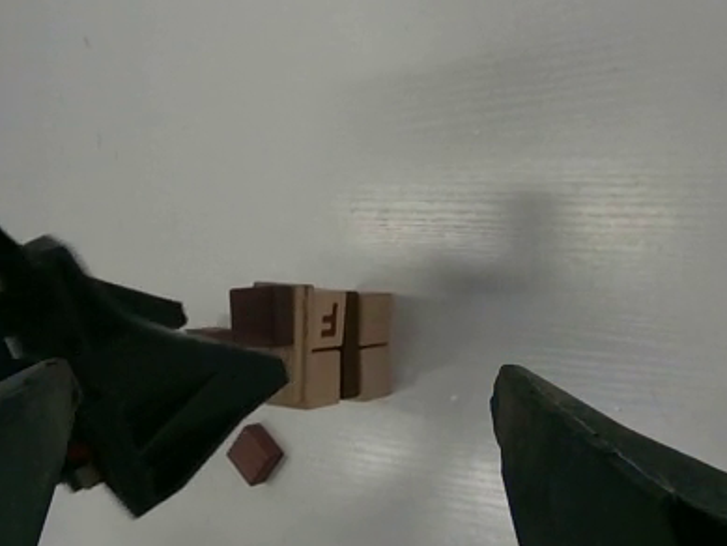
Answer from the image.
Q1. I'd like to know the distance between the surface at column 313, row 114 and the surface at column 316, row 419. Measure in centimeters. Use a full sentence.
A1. Measured point to point, the surface at column 313, row 114 and the surface at column 316, row 419 are 19.4 cm apart.

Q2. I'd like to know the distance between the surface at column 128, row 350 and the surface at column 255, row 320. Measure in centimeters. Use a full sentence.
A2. Measured point to point, the surface at column 128, row 350 and the surface at column 255, row 320 are 12.2 cm apart.

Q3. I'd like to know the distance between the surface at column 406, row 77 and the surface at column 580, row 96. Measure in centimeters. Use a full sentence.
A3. Measured point to point, the surface at column 406, row 77 and the surface at column 580, row 96 are 10.3 cm apart.

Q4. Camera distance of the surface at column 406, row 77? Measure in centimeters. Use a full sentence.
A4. From where the picture was taken, the surface at column 406, row 77 is about 42.9 cm away.

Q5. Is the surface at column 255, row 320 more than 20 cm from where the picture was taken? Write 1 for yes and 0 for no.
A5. 1

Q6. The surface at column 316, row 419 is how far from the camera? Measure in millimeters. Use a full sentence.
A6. The surface at column 316, row 419 is at a depth of 465 mm.

